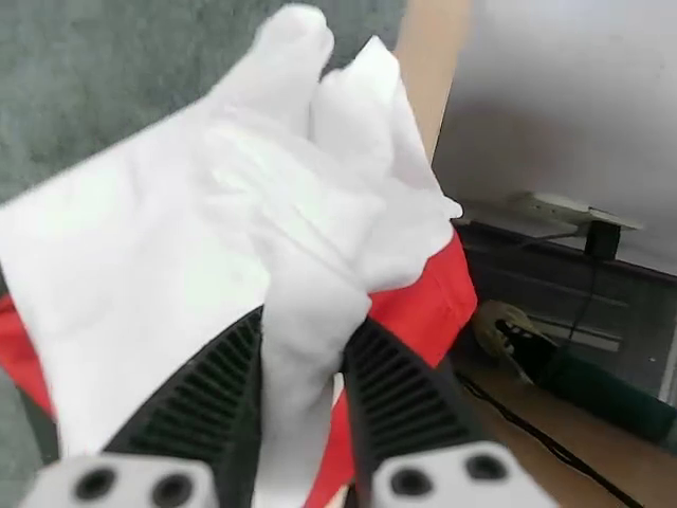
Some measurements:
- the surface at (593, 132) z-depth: 0.486 metres
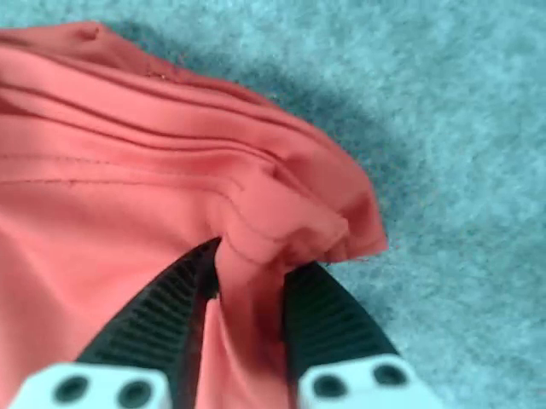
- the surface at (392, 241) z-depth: 0.111 metres
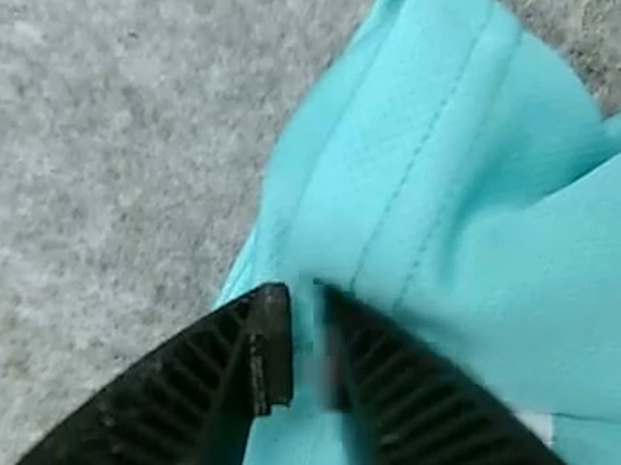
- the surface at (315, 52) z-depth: 0.135 metres
